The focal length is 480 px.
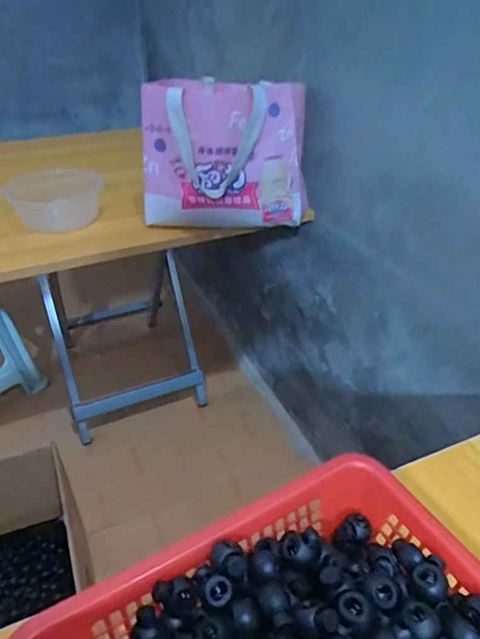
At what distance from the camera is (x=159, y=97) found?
2.089 ft

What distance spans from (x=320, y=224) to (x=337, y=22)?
0.290 metres

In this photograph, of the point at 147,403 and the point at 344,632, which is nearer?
the point at 344,632

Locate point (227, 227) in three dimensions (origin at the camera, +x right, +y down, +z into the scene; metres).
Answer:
(-0.020, -0.141, 0.735)

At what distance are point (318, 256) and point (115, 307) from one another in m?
0.638

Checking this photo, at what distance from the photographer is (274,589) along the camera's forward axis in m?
0.235

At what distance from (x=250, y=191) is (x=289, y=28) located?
0.325 m

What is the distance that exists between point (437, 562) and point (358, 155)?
585 millimetres

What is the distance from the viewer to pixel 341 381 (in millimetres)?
865

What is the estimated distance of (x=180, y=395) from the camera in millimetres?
1124

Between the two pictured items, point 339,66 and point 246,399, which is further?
point 246,399

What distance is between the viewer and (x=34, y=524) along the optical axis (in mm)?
733

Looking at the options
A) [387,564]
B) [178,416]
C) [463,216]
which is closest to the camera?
[387,564]

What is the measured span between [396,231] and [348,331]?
0.691 ft

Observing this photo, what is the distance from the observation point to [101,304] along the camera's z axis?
1240 millimetres

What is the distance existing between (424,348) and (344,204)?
9.76 inches

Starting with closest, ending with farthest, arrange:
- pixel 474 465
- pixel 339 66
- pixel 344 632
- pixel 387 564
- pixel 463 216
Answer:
pixel 344 632 → pixel 387 564 → pixel 474 465 → pixel 463 216 → pixel 339 66

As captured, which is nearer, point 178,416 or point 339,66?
point 339,66

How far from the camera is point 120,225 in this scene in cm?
73.2

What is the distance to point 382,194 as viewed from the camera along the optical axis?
657mm

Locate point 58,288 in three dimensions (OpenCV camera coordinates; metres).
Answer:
(-0.440, -0.074, 1.170)

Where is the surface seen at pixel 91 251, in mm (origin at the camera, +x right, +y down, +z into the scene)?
(-206, -94, 670)

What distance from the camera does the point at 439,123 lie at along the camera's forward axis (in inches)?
21.96
